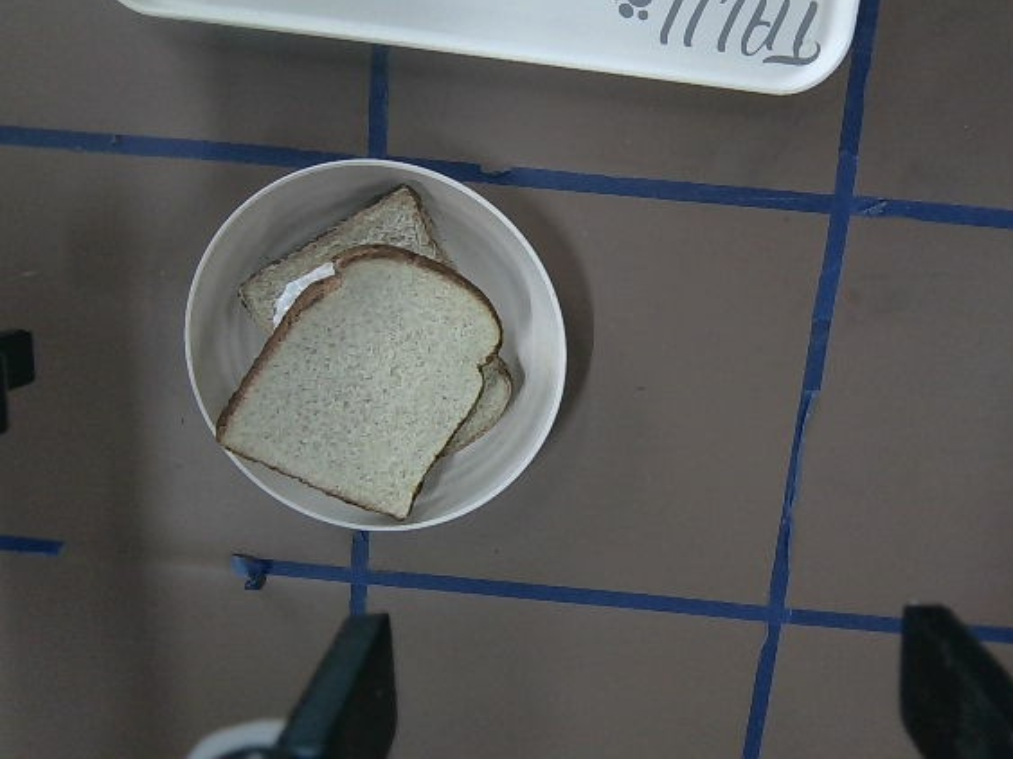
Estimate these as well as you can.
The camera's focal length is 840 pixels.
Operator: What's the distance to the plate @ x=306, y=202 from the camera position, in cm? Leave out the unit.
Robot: 43.0
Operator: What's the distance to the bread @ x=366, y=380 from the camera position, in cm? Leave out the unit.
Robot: 41.9
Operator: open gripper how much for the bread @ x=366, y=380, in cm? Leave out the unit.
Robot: 10.3
